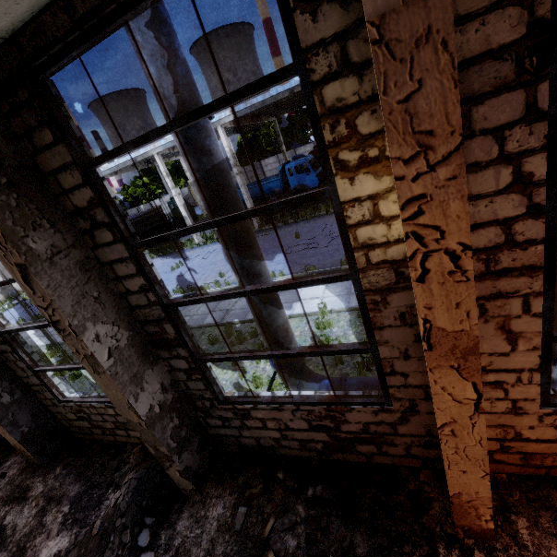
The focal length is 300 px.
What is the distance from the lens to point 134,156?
900 inches

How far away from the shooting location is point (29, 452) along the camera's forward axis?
22.5 feet

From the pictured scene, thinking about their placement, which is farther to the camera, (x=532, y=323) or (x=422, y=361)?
(x=422, y=361)

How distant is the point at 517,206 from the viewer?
2.46 metres

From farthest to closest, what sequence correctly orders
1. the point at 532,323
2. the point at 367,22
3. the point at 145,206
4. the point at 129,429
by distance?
the point at 145,206, the point at 129,429, the point at 532,323, the point at 367,22

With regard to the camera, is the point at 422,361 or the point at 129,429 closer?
the point at 422,361

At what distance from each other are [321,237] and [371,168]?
14.1m

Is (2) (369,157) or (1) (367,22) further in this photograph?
(2) (369,157)

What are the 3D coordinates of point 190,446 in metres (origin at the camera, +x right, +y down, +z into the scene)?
(-1.55, 2.97, 5.27)

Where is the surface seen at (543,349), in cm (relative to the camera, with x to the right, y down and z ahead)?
(276, 74, 305)

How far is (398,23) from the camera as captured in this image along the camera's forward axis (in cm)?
153

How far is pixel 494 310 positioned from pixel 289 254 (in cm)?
1321

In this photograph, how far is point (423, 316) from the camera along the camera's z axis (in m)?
2.33

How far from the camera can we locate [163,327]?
4.56 meters

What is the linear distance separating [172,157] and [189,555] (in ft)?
122

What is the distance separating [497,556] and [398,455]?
138 centimetres

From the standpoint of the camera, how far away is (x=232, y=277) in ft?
51.7

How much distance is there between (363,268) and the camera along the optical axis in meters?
3.14

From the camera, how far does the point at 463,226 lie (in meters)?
1.92

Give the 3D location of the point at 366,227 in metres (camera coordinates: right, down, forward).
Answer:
(0.88, -0.51, 2.91)

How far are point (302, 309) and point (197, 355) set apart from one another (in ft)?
20.1

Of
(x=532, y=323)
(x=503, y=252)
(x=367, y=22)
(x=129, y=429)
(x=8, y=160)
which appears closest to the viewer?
(x=367, y=22)

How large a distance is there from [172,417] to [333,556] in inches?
120
